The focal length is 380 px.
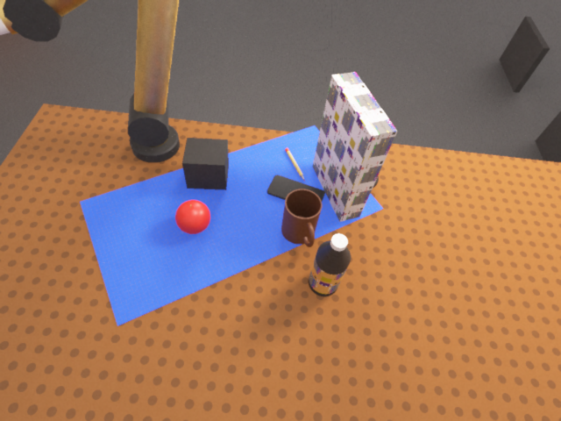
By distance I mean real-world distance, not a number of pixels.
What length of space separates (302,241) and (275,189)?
17.2cm

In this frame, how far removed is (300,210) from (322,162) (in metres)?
0.147

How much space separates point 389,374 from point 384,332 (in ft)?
0.269

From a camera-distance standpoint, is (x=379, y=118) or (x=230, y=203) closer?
(x=379, y=118)

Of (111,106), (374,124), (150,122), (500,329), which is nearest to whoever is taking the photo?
(374,124)

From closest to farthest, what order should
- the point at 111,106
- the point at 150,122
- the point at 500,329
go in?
the point at 500,329
the point at 150,122
the point at 111,106

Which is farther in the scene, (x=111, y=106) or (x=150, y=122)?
(x=111, y=106)

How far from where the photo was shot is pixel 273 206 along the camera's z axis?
0.969 metres

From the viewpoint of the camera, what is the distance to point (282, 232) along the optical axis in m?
0.916

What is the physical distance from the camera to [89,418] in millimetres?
670

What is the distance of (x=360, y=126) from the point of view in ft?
2.457

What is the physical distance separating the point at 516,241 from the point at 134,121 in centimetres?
100.2

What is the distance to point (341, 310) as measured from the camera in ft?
2.701

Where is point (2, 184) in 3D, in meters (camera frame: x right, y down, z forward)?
(-0.696, -0.065, 0.945)

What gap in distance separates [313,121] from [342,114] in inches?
65.43

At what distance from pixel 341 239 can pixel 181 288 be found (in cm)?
36.6

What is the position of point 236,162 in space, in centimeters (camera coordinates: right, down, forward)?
(-12.3, -13.2, 104.6)

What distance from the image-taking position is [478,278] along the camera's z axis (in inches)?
35.24

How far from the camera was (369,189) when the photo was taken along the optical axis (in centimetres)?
87.2

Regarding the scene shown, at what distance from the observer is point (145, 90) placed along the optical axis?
87.0 centimetres

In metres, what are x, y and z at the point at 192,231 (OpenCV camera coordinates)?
(-0.201, 0.047, 0.862)

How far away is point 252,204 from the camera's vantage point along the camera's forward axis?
0.967 meters

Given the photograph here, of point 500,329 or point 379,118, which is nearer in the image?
point 379,118
